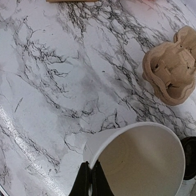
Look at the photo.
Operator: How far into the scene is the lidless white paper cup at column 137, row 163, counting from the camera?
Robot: Looks like 142mm.
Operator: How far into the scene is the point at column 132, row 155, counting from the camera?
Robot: Looks like 154mm.
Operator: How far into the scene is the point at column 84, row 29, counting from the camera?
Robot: Looks like 260mm.
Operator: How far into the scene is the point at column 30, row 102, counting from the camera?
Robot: Looks like 217mm.
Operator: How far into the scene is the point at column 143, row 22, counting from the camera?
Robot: Looks like 295mm.
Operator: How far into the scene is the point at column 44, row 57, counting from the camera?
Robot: Looks like 235mm.
